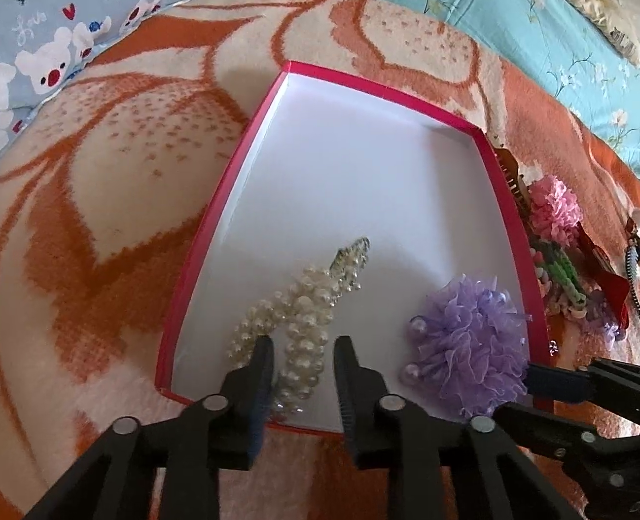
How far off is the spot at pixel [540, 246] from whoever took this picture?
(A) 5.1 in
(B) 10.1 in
(B) 10.1 in
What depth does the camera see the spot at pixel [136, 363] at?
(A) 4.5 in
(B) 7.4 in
(A) 4.5 in
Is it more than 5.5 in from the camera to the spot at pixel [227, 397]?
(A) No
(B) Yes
(A) No
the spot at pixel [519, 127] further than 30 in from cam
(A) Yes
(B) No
(B) No
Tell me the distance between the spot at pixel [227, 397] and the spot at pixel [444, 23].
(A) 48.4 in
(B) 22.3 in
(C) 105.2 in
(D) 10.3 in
(B) 22.3 in
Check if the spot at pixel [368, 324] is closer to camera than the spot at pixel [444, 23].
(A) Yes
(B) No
(A) Yes
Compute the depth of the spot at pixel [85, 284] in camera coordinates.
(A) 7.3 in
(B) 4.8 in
(B) 4.8 in
